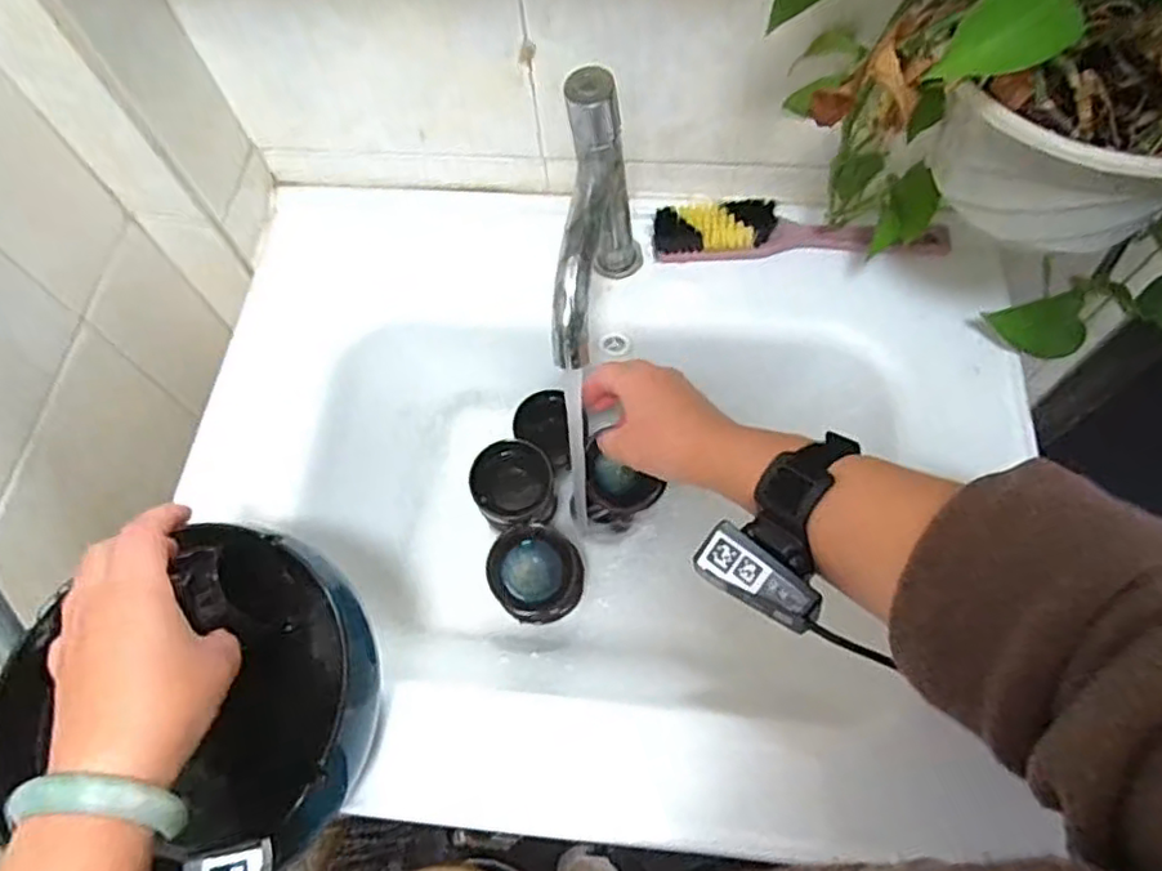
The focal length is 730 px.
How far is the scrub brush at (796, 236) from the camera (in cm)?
57.8
